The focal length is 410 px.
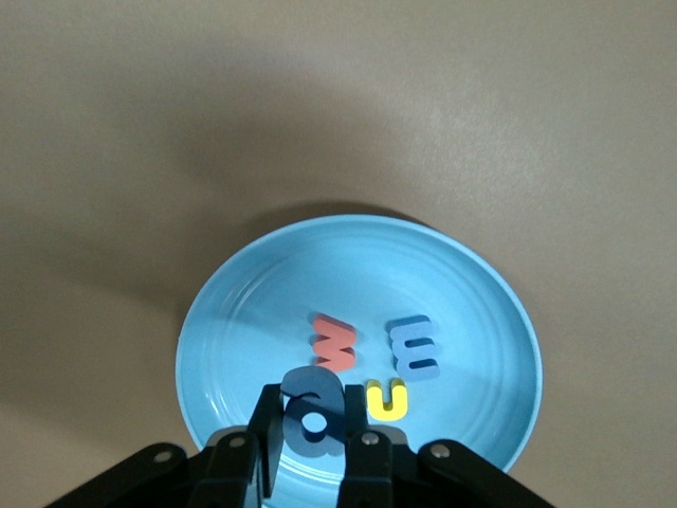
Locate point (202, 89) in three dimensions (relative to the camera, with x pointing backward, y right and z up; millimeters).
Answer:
(-203, -69, 83)

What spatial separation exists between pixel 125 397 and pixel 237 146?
0.174 meters

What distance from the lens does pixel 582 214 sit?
8.33 inches

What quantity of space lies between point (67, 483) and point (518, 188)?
34.5 centimetres

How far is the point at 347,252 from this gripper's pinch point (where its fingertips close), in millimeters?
83

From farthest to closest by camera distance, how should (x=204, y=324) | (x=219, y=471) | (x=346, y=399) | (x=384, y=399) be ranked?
1. (x=384, y=399)
2. (x=204, y=324)
3. (x=346, y=399)
4. (x=219, y=471)

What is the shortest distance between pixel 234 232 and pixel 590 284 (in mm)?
196

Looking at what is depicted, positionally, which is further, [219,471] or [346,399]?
[346,399]

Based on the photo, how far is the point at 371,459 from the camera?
0.352 ft

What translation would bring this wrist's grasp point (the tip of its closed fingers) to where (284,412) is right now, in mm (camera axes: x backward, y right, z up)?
(13, -10, 2)

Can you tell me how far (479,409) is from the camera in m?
0.238

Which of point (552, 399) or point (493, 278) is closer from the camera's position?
point (493, 278)

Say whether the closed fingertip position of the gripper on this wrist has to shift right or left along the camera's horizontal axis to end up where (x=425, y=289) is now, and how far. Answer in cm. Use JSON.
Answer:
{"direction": "right", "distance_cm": 5.7}

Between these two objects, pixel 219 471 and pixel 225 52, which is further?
pixel 225 52

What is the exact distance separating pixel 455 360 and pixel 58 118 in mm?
250

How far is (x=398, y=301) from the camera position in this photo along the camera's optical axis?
22.6 cm

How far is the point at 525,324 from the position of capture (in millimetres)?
203

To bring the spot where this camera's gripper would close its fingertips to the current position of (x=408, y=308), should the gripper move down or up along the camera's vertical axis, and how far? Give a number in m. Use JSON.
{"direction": "up", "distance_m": 0.031}

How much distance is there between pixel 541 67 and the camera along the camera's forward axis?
0.635 ft

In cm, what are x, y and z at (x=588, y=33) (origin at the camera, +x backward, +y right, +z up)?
(-18.8, 11.5, 10.3)

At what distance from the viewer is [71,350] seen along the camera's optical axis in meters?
0.249

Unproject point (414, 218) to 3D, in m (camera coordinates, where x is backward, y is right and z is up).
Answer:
(-0.216, 0.039, 0.020)

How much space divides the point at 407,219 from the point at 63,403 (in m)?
0.246

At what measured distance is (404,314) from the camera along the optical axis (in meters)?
0.228

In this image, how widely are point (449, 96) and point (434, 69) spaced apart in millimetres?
15

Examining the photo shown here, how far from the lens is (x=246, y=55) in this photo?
19.8cm

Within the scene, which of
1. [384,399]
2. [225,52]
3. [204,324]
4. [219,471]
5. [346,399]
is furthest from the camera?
[384,399]
